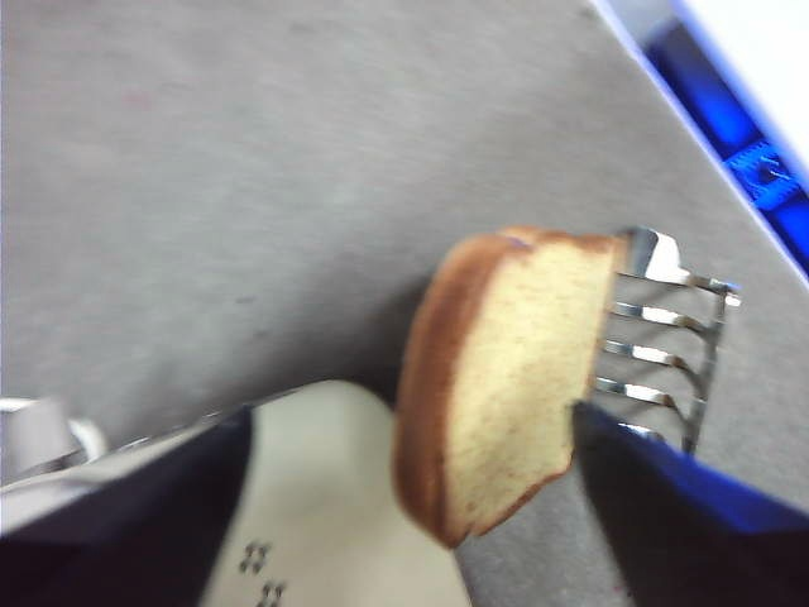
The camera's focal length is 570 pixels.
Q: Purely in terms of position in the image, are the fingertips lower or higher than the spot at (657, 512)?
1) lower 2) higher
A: 2
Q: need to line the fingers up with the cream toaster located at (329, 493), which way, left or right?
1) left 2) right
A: 1
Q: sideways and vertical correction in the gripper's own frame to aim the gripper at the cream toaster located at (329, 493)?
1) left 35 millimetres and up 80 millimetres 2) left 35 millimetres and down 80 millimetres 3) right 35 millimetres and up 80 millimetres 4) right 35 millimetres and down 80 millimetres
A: 2
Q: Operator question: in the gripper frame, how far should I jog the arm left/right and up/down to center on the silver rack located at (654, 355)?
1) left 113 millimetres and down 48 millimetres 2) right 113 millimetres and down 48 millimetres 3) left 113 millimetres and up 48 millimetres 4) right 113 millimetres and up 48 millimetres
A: 2
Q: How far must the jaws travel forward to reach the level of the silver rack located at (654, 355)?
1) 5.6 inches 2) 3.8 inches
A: 1
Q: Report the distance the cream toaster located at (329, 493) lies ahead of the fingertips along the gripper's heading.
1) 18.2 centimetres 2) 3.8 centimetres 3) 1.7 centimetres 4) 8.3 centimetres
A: 4
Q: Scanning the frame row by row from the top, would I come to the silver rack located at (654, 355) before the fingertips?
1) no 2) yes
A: 2
